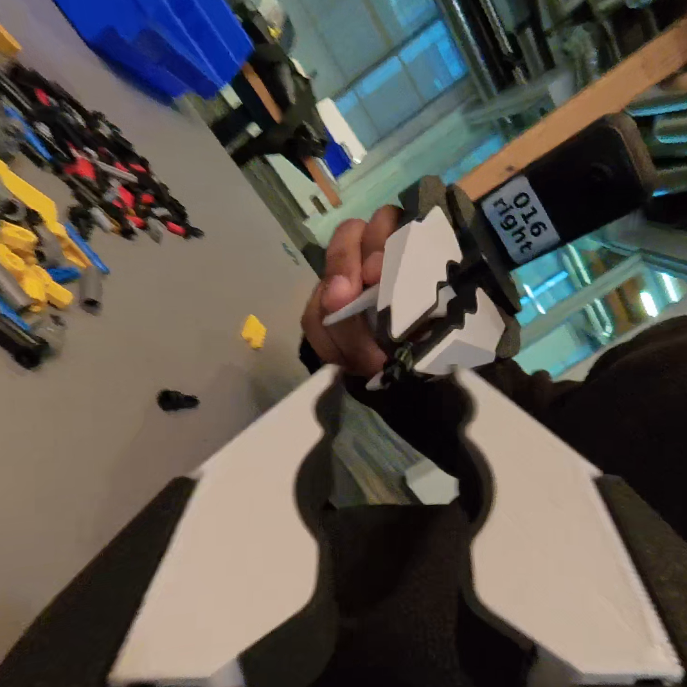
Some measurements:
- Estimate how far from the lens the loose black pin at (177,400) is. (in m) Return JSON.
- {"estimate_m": 0.221}
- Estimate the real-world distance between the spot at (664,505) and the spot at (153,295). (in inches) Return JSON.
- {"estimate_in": 10.6}
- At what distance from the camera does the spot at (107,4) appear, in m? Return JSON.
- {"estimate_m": 0.450}
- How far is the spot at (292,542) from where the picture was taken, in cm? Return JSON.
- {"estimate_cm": 7.8}
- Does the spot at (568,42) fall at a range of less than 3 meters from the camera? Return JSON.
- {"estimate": false}
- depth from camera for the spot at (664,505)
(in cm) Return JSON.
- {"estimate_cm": 21.8}
